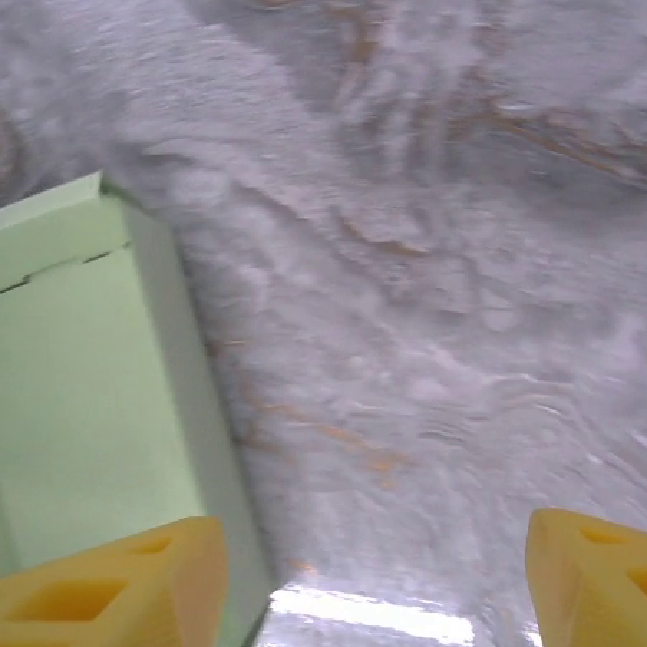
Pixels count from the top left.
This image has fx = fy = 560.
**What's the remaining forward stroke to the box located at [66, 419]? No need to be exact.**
0.12m

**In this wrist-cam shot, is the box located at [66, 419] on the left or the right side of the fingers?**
Left

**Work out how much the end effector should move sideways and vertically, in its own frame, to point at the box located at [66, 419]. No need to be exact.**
Left 0.12m / down 0.06m

